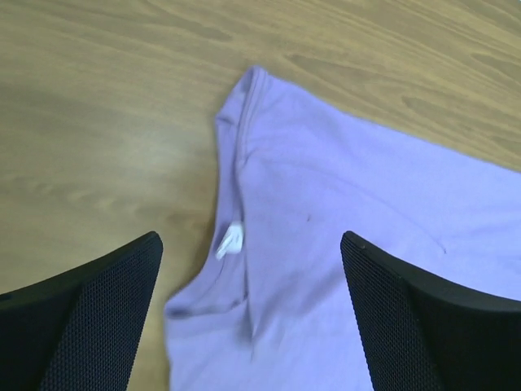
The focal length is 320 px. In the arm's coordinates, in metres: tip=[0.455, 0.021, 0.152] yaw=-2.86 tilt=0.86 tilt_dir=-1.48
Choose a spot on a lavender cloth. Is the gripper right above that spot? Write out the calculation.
Lavender cloth: at (310, 173)
Spot straight below the gripper: (223, 210)
Error right in the image ~ 0.082 m
Error up in the image ~ 0.034 m
Image right, in the arm's axes = (cos(yaw), sin(yaw)) = (cos(-2.86), sin(-2.86)) = (-0.961, -0.278)
Image up, in the arm's axes = (-sin(yaw), cos(yaw)) = (0.278, -0.961)
Move = error right * image right + error up * image up = 0.082 * (-0.961, -0.278) + 0.034 * (0.278, -0.961) = (-0.069, -0.055) m
New position = tip + move = (0.455, 0.021) + (-0.069, -0.055) = (0.386, -0.034) m
Length of the move = sqrt((-0.069)**2 + (-0.055)**2) = 0.088 m
Lined up (within 0.02 m)? 0.088 >= 0.02, so no
